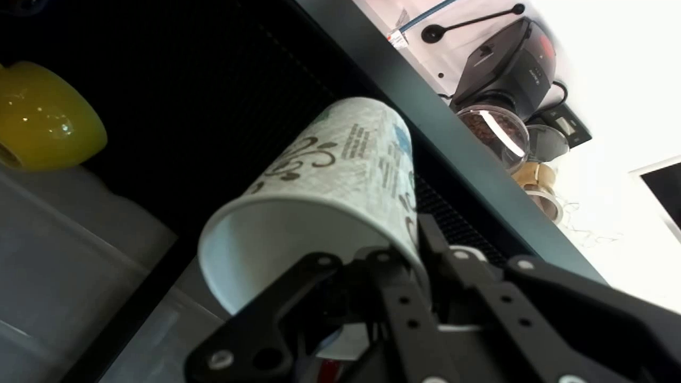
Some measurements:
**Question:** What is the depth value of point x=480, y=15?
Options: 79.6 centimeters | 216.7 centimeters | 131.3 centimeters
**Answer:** 79.6 centimeters

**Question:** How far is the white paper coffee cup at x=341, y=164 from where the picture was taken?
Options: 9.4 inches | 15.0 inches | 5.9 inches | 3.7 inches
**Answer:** 5.9 inches

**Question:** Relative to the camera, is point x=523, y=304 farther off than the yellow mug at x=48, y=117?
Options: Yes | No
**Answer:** No

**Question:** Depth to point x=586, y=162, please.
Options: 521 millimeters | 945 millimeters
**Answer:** 945 millimeters

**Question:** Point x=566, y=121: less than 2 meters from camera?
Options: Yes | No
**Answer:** Yes

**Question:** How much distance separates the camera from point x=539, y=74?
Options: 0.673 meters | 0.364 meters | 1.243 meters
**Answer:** 0.673 meters

